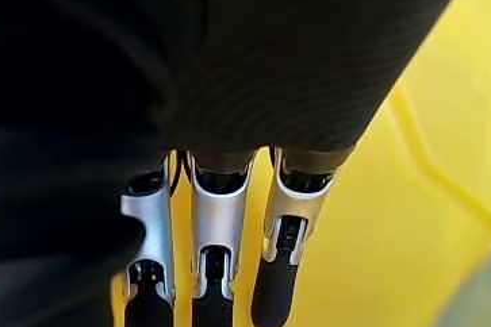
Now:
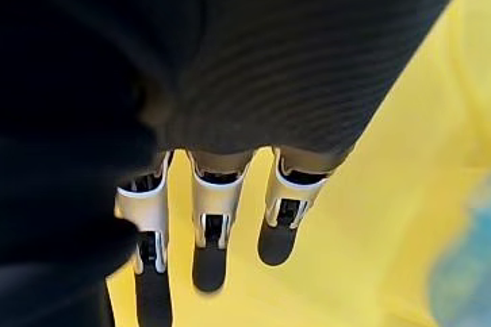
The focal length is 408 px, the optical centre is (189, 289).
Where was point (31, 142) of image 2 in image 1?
on the gripper
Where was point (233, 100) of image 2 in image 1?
on the gripper
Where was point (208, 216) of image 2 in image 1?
moved
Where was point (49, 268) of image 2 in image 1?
on the gripper
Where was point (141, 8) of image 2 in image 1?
on the gripper
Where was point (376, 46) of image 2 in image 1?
on the gripper
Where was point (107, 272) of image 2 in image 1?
on the gripper
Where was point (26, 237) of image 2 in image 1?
on the gripper
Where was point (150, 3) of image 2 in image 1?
on the gripper
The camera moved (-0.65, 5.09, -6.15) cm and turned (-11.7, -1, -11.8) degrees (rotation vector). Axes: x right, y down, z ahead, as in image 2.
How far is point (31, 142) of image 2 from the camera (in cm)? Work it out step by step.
Match in image 1: it moves with the camera, so can't triangulate
Estimated depth ≈ 4.4 cm
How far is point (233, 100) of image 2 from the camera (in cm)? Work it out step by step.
Match in image 1: it moves with the camera, so can't triangulate
Estimated depth ≈ 6.8 cm
